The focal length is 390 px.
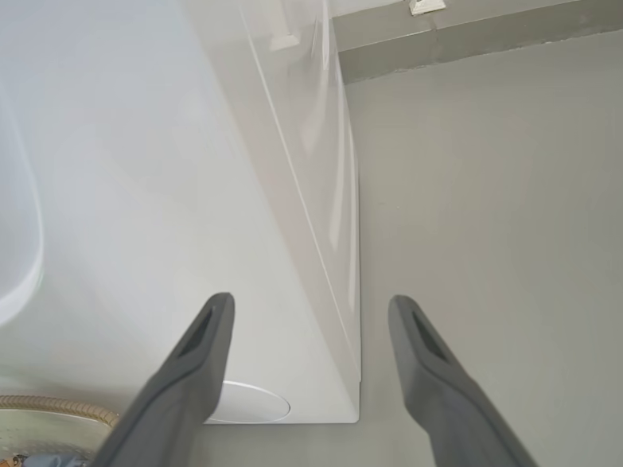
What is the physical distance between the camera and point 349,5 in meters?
0.71

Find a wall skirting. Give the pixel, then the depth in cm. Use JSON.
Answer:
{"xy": [546, 11], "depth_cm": 60.2}

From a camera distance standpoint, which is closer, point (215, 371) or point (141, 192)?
point (215, 371)

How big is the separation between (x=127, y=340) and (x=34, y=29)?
193mm

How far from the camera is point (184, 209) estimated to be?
0.15 m

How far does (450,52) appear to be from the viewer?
25.63 inches

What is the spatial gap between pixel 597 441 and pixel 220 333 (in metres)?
0.33

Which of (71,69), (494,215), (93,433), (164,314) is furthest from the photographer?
(494,215)

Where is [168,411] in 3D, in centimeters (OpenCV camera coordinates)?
(-2.6, 3.2, 6.9)

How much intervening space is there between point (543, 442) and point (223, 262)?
0.955ft

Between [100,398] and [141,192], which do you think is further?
[100,398]

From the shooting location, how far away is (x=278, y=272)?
176 millimetres

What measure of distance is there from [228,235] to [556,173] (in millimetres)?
454

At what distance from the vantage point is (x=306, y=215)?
7.98 inches

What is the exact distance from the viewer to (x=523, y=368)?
0.34 meters

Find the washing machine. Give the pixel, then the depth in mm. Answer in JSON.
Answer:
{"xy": [108, 155], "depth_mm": 134}

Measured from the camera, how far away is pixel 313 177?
0.757 ft

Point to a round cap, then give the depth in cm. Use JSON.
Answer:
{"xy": [247, 403], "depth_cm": 31.0}

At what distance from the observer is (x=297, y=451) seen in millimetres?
344

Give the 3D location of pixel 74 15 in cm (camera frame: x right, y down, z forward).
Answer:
(-6.3, -5.8, 10.0)
